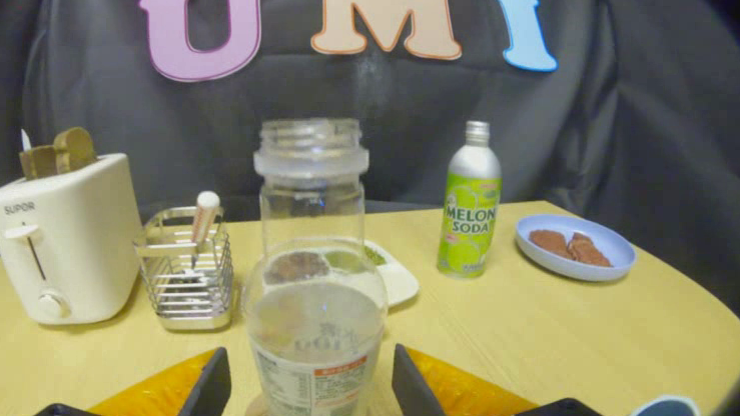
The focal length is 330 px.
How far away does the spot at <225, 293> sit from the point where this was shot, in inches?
Approximately 9.9 in.
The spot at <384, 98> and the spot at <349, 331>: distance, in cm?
They're about 61.9 cm apart.
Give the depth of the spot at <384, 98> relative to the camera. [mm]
Roughly 642 mm.
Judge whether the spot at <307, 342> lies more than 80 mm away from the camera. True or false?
true
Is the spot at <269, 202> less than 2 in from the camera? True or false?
false
